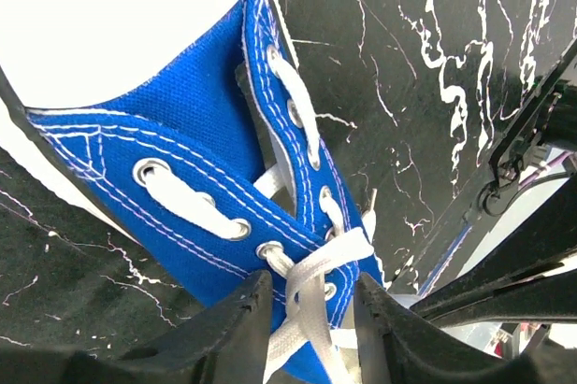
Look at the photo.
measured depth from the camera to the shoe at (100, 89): 9 cm.
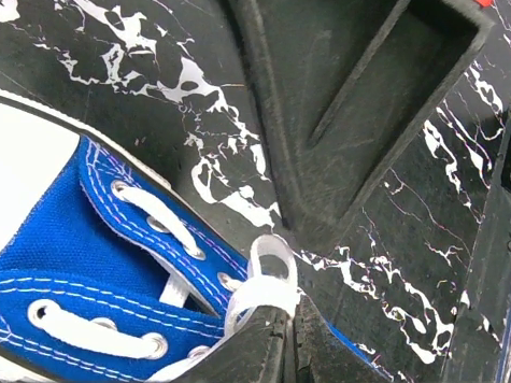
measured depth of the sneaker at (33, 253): 14 cm.
